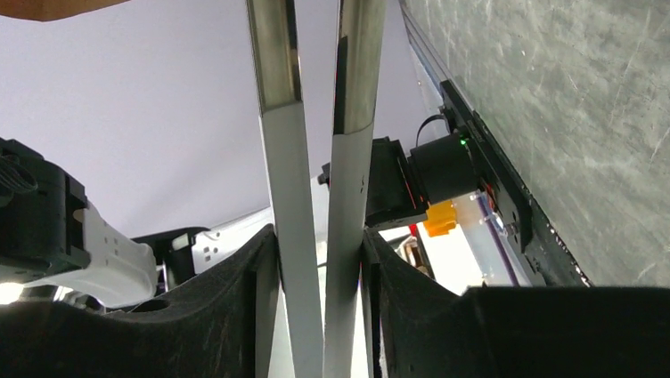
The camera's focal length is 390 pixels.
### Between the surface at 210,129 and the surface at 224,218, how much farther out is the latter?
15.7 centimetres farther.

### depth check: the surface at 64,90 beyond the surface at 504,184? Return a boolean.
True

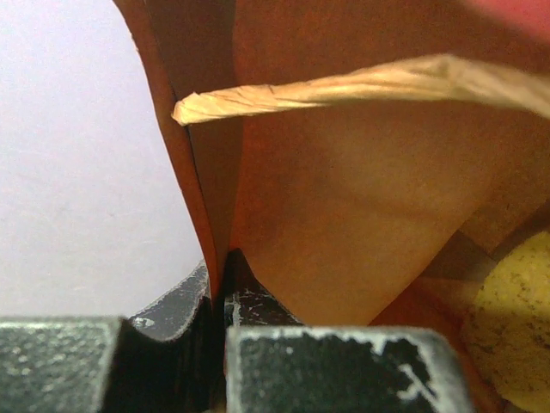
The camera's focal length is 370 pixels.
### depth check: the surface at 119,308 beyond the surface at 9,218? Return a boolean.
True

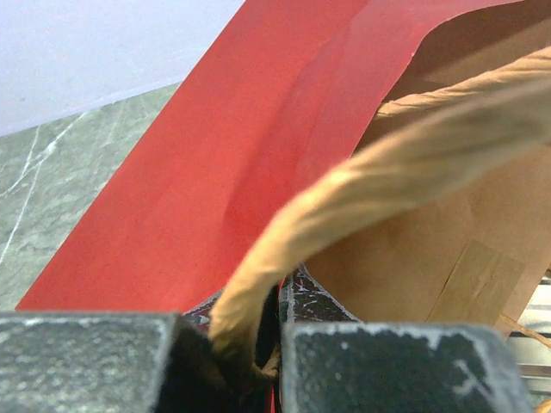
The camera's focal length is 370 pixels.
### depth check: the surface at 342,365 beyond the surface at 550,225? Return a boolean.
False

